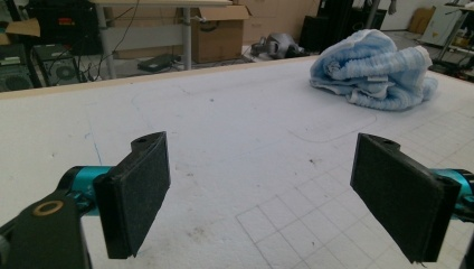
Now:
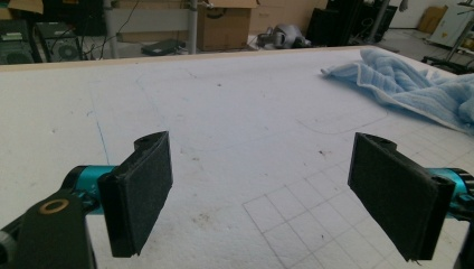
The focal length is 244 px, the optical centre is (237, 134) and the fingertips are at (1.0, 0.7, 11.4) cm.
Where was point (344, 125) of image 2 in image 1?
[334, 132]
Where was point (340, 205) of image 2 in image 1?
[330, 212]
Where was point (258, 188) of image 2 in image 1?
[251, 200]
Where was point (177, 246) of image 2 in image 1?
[173, 260]
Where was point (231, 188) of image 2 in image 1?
[225, 201]
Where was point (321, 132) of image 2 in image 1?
[311, 141]
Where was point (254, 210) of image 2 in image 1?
[247, 221]
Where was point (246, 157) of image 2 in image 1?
[239, 170]
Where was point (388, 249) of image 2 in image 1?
[377, 252]
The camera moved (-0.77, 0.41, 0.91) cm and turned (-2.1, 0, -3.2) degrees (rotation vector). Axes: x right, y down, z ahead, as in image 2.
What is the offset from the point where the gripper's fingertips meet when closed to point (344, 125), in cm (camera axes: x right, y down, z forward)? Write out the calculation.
Match in image 1: (334, 132)
Lens distortion: small
With the camera's turn undone = (334, 132) rotated by (2.1, 0, 3.2) degrees = (334, 128)
Disparity in x = 334 - 344 = -10 px
Pixels from centre = 334 - 237 = 97 px
Depth = (focal length * move right - pixels from centre * move ahead) / disparity = (244 * (-0.77) - 97 * 0.91) / (-10) = (-187.88 - 88.27) / (-10) = -276.15 / (-10) = 27.6 cm
Right of the camera = (x - centre x) * depth / focal length = (344 - 237) * 27.6 / 244 = 12.1 cm
Down from the camera = (y - centre y) * depth / focal length = (125 - 134) * 27.6 / 244 = -1.0 cm
From the fingertips = (right, down, depth) - fingertips = (12.1, -1.0, 27.6) - (1.0, 0.7, 11.4) = (11.1, -1.7, 16.2) cm
Between the fingers? no
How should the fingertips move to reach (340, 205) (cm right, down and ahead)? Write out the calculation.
Match in image 1: (330, 212)
Lens distortion: small
With the camera's turn undone = (330, 212) rotated by (2.1, 0, 3.2) degrees = (325, 207)
Disparity in x = 325 - 340 = -15 px
Pixels from centre = 325 - 237 = 88 px
Depth = (focal length * move right - pixels from centre * move ahead) / disparity = (244 * (-0.77) - 88 * 0.91) / (-15) = (-187.88 - 80.08) / (-15) = -267.96 / (-15) = 17.9 cm
Right of the camera = (x - centre x) * depth / focal length = (340 - 237) * 17.9 / 244 = 7.6 cm
Down from the camera = (y - centre y) * depth / focal length = (205 - 134) * 17.9 / 244 = 5.2 cm
From the fingertips = (right, down, depth) - fingertips = (7.6, 5.2, 17.9) - (1.0, 0.7, 11.4) = (6.6, 4.5, 6.5) cm
Between the fingers? no
